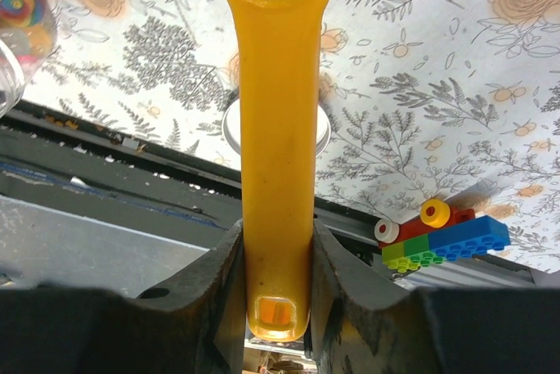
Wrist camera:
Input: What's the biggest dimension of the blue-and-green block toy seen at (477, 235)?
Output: Probably 13.1 centimeters.
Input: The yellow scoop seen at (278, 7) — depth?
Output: About 8.7 centimeters from the camera.
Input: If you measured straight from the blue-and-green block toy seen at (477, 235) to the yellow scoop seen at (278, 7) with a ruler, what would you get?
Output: 30.4 centimeters
